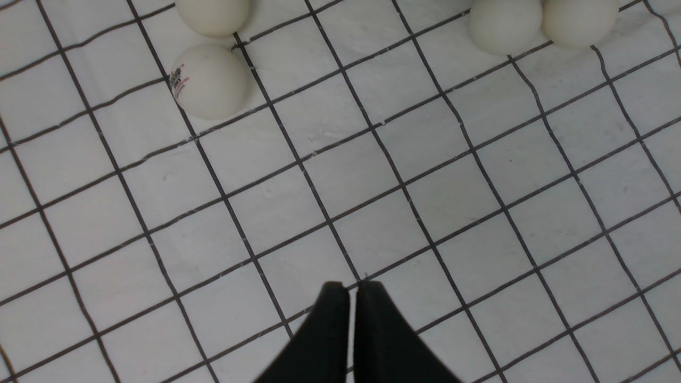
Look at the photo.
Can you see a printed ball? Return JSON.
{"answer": true}

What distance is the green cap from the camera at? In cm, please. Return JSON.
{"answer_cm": null}

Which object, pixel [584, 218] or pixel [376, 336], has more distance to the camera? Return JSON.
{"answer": "pixel [584, 218]"}

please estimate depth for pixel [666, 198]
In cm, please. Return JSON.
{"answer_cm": 28.4}

